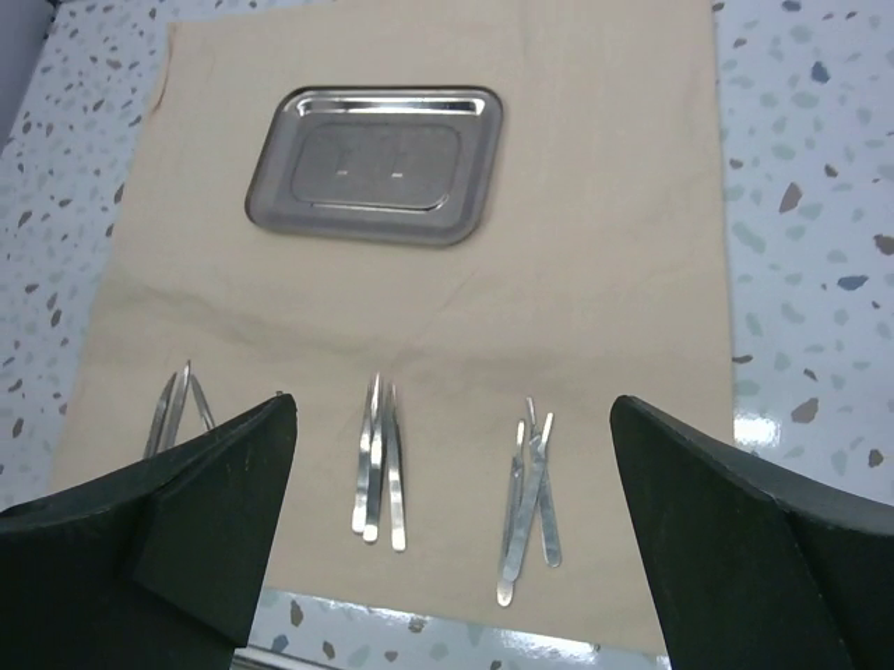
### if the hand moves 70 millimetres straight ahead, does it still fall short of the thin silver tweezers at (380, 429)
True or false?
true

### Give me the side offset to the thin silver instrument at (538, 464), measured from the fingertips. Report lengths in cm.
right 6.2

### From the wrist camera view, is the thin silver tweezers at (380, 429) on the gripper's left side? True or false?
true

